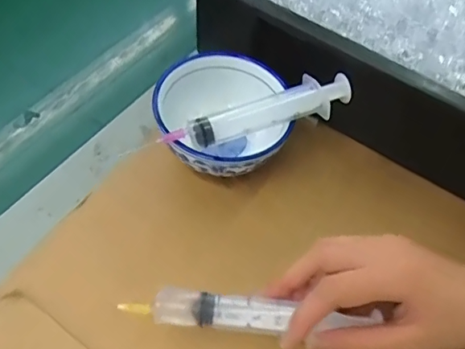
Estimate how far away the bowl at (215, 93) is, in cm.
36.6
